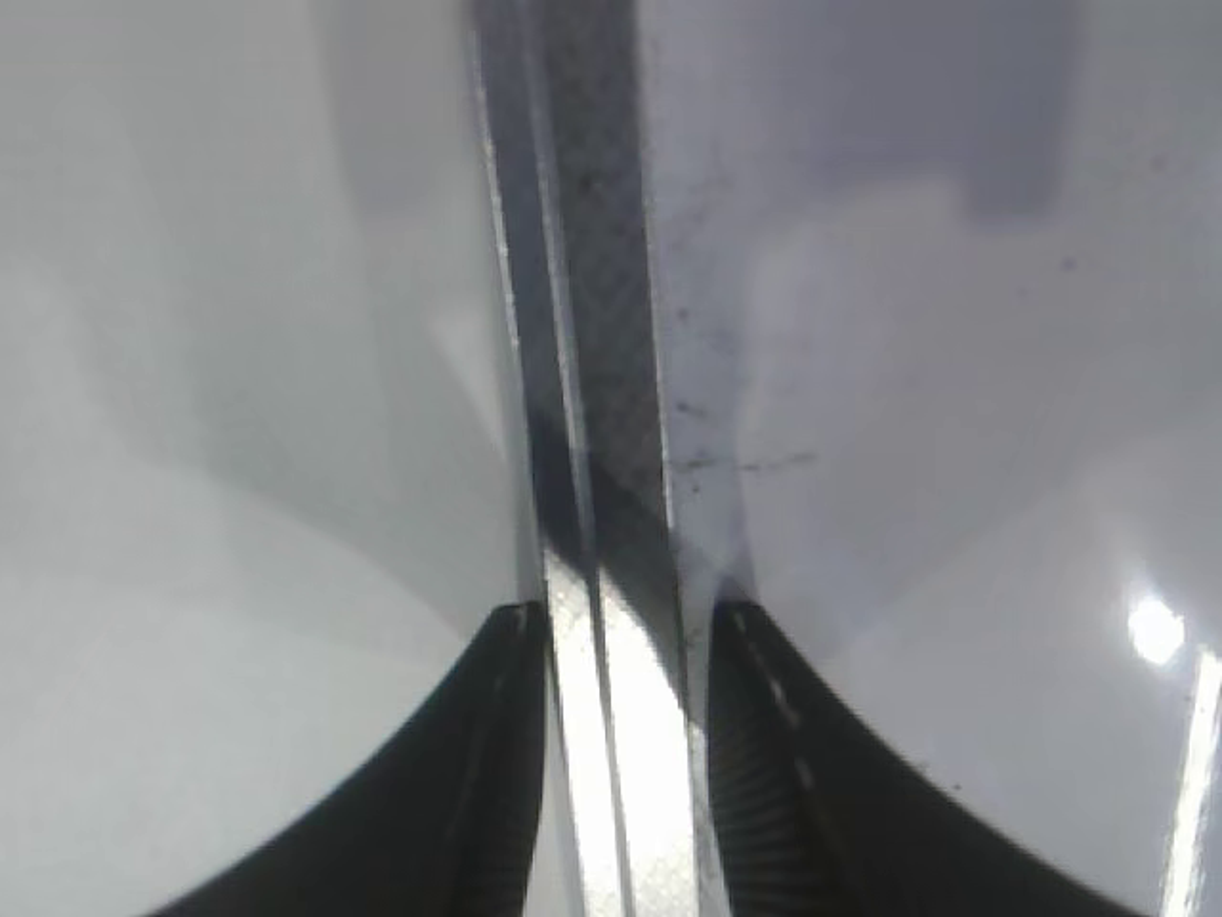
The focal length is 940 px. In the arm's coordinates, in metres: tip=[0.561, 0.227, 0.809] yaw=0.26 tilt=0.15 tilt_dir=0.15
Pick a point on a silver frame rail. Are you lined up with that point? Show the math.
Silver frame rail: pixel (602, 575)
Where the gripper would land: (621, 647)
Error right in the picture ≈ -0.002 m
Error up in the picture ≈ 0.011 m
Picture right, in the arm's axes = (cos(yaw), sin(yaw)) = (cos(0.26), sin(0.26)) = (0.966, 0.257)
Picture up, in the arm's axes = (-sin(yaw), cos(yaw)) = (-0.257, 0.966)
Move = error right × picture right + error up × picture up = -0.002 × (0.966, 0.257) + 0.011 × (-0.257, 0.966) = (-0.005, 0.010) m
Target = tip + move = (0.561, 0.227) + (-0.005, 0.010) = (0.556, 0.237) m
Length of the move = √((-0.005)² + 0.010²) = 0.011 m
Lined up (within 0.02 m)? 0.011 < 0.02, so yes
